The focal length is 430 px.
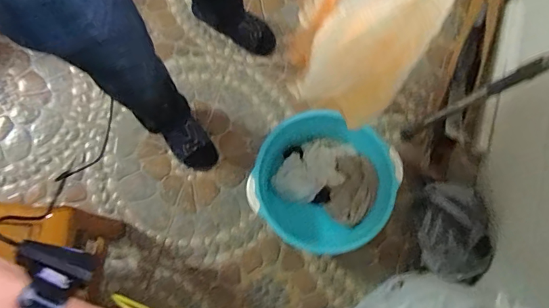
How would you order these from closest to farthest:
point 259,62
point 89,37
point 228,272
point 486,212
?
point 89,37, point 486,212, point 228,272, point 259,62

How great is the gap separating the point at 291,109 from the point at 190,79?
31.4 cm

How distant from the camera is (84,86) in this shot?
4.113 feet

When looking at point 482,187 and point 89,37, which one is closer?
point 89,37

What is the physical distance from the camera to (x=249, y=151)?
47.36 inches

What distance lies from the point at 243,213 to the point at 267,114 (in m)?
0.290

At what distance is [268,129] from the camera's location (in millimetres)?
1206

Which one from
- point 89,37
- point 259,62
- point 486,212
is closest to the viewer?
point 89,37

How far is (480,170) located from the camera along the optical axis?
1.150 m

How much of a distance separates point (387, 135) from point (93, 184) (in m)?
0.834

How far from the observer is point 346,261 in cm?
115.0

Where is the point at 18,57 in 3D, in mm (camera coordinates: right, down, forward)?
(-773, -290, 1283)

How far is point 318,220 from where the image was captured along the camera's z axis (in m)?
1.106

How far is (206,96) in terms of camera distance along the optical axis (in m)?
1.242

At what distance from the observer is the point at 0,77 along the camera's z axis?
1266 mm

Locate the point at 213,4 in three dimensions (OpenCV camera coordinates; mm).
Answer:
(-142, -345, 983)

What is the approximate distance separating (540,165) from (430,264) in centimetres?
34.9

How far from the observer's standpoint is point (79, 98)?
4.090 feet

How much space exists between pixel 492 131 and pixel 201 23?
2.914ft

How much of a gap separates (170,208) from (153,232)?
0.077m

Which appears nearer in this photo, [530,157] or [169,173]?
[530,157]

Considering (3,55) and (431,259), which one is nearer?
(431,259)

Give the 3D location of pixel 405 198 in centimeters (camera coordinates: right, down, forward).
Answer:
(34.8, 11.9, 113.0)
